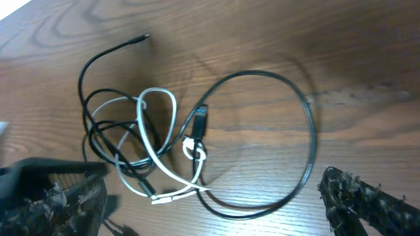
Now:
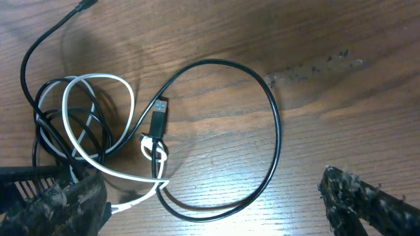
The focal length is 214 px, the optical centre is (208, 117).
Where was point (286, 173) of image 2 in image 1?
[311, 194]
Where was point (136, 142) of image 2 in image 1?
[179, 142]
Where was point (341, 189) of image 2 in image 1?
on the gripper
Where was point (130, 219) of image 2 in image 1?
[164, 208]
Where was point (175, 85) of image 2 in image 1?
[217, 96]
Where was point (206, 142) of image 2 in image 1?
[238, 151]
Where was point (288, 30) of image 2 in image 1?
[330, 56]
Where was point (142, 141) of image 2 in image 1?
[184, 142]
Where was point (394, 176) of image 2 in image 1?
out of view
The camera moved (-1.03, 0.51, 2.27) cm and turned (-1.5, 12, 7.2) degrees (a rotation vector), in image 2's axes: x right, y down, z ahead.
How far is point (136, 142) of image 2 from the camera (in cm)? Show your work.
In image 1: (179, 142)
Lens distortion: small
Without the rotation = (179, 142) rotated by (1.5, -12, -7.2) degrees = (135, 144)
Parallax in y = 144 - 142 = 2 px, too small to triangulate
Depth by eye: about 24.1 cm
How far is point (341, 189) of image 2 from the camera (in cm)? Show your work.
In image 1: it moves with the camera, so can't triangulate
Depth by eye: about 7.6 cm
